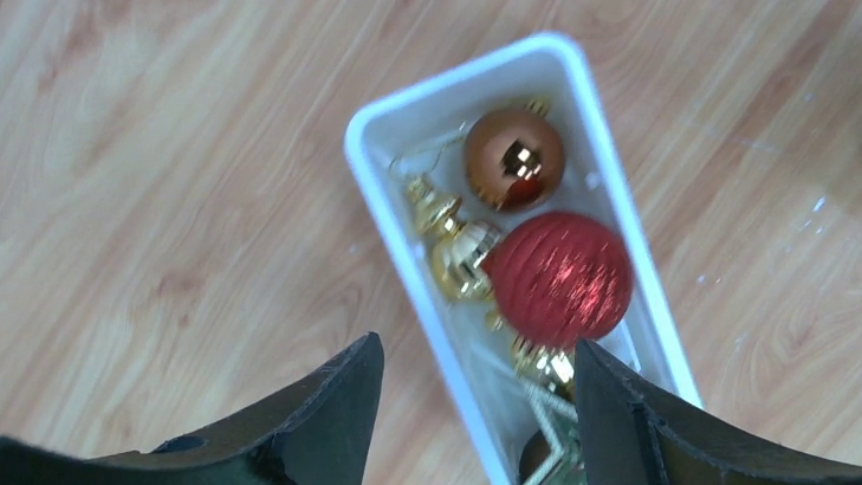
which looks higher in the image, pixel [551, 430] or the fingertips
the fingertips
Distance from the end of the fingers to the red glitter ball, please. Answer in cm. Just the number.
5.9
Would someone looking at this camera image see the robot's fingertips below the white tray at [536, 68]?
yes
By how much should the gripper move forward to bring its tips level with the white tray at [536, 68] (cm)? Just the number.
11.7
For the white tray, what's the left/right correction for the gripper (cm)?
right: 2.3
